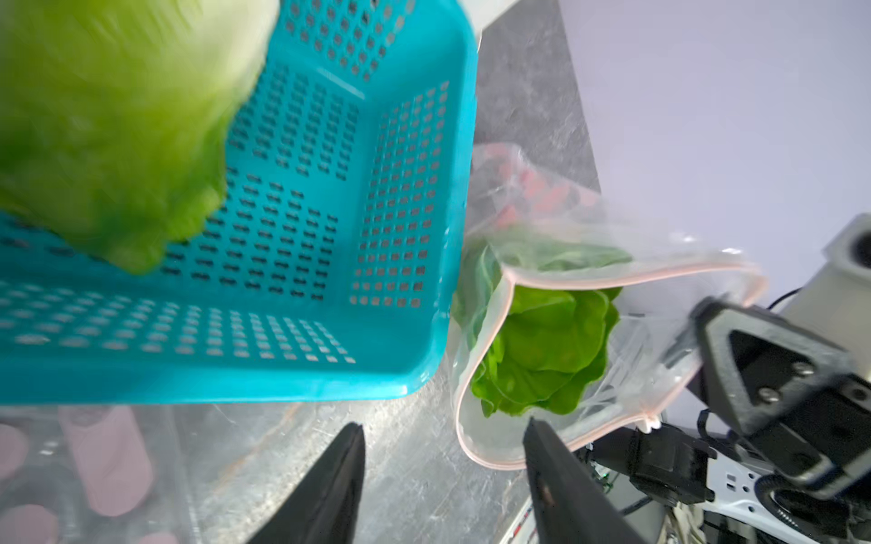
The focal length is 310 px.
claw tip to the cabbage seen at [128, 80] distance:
17.7 centimeters.
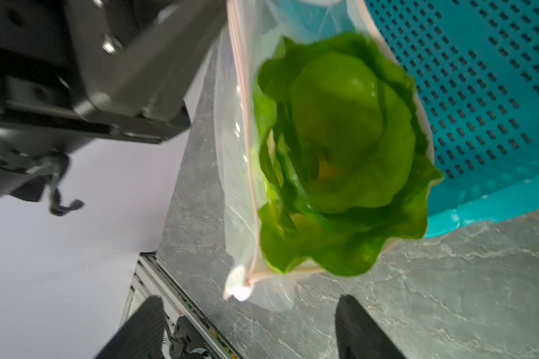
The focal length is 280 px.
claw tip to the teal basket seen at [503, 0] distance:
36.8 centimeters.
